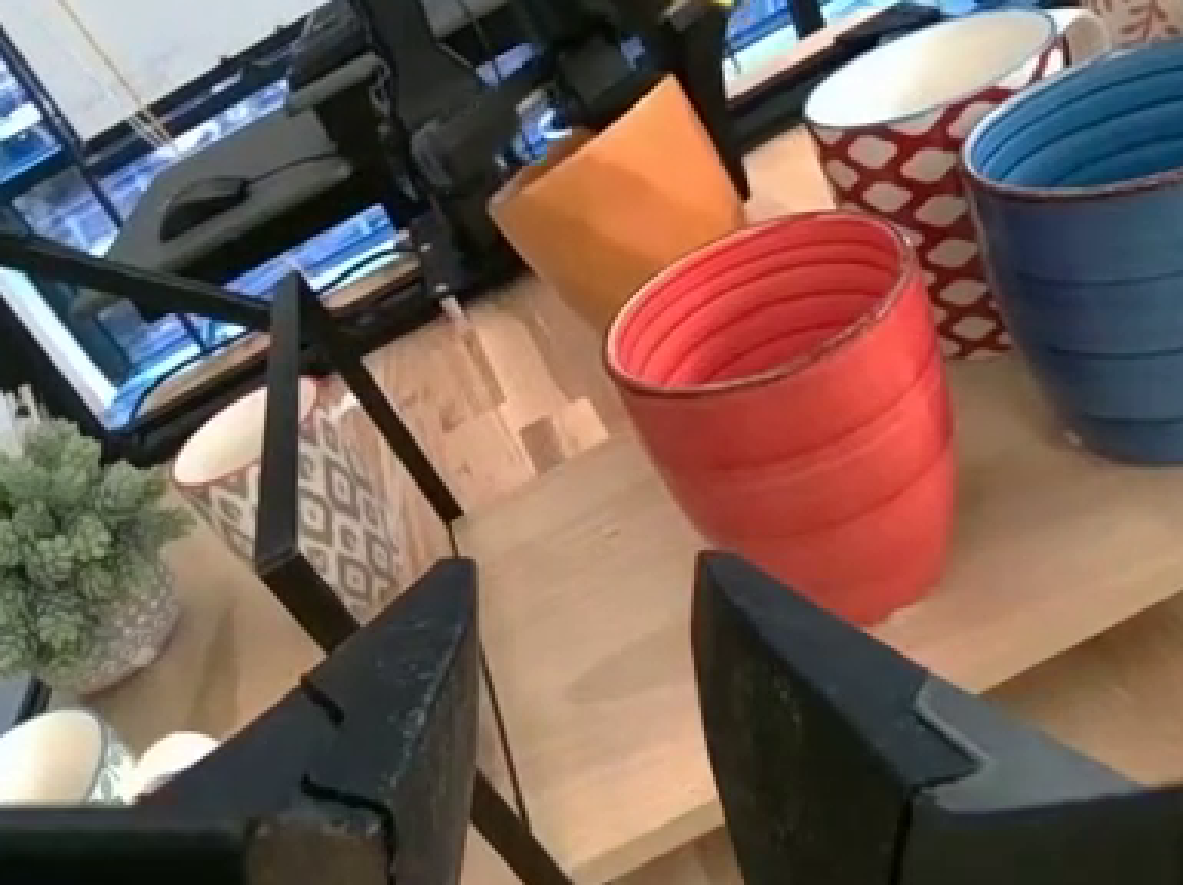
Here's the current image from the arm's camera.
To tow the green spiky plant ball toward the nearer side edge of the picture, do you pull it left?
yes

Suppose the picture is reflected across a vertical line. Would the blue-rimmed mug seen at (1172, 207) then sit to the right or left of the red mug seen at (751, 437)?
left

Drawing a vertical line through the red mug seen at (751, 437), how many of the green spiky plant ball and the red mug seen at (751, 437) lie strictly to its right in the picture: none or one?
none

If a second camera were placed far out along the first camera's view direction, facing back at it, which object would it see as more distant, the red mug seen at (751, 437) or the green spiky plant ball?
the red mug

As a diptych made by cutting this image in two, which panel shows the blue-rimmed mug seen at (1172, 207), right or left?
right

